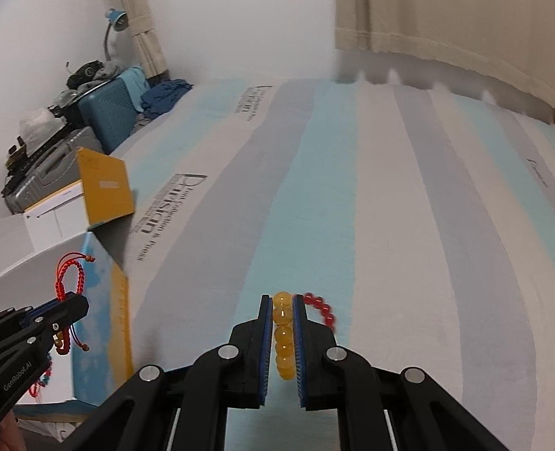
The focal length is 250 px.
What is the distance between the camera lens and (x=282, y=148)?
610mm

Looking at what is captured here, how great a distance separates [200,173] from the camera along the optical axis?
0.571 m

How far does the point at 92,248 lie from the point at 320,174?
434 millimetres

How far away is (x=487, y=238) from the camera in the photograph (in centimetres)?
33.7

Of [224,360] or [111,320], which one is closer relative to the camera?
[224,360]

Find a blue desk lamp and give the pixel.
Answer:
[116,19]

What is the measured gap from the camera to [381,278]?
0.318m

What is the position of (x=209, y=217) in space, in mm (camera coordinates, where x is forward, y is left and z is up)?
(450, 123, 15)

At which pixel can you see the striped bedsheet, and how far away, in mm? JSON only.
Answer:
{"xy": [401, 221], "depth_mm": 392}

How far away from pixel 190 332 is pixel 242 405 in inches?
10.53

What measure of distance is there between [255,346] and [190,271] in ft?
1.019

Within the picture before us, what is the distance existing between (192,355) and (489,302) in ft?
1.353

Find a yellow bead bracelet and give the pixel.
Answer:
(283, 336)

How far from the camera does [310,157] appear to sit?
1.844ft

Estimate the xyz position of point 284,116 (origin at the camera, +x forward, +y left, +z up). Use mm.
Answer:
(747, -21, 345)

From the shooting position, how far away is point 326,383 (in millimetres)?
62

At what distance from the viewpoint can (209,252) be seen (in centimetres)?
38.7

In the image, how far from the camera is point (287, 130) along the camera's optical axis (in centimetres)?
67.8

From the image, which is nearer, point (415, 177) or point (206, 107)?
point (415, 177)

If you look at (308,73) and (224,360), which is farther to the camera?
(308,73)
